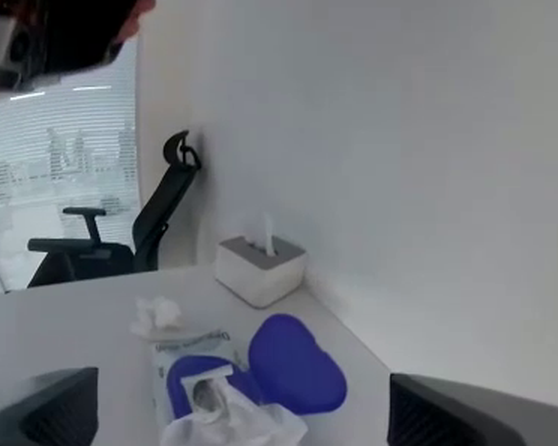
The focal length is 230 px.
In camera coordinates, the white table at <53, 323> has a depth of 194 millimeters.
Measured from the camera, the surface at <120, 224> sits behind the surface at <248, 343> by 1264 millimeters.
The surface at <152, 296> and the surface at <306, 203> differ in depth, and the closer of them is the surface at <152, 296>.
In the comparison between the surface at <416, 126> and the surface at <47, 137>, the closer to the camera is the surface at <416, 126>.
The distance from the camera to the surface at <396, 213> comes out to 272 millimeters.
